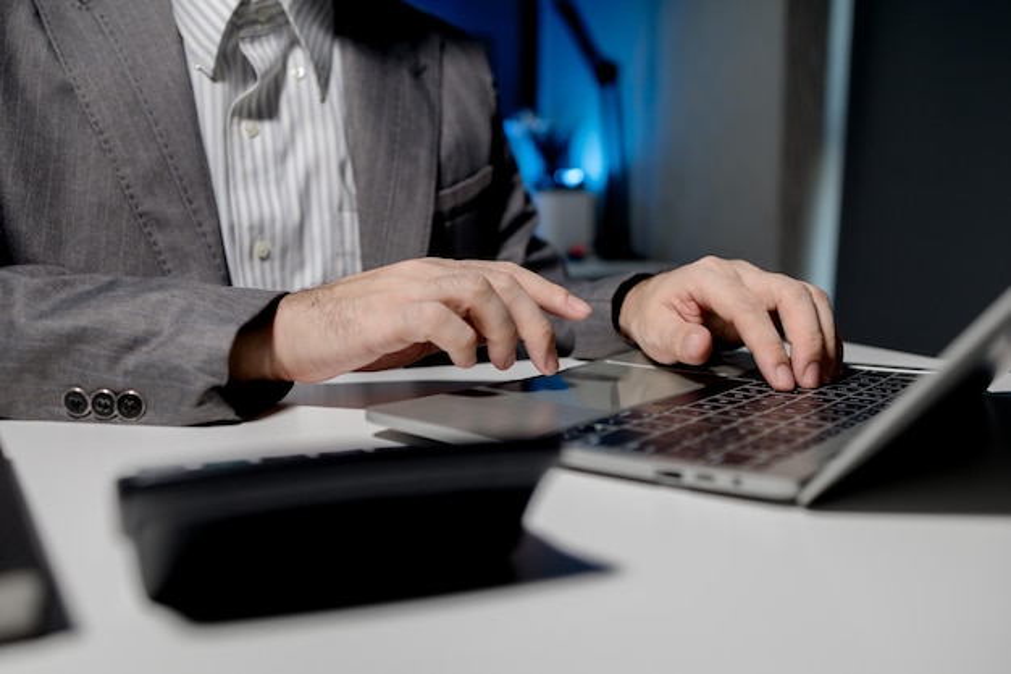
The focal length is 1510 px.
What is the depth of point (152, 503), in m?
0.521
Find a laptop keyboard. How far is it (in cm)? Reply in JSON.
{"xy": [746, 421], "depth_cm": 72.7}
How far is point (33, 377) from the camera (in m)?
0.813
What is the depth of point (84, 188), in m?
1.041
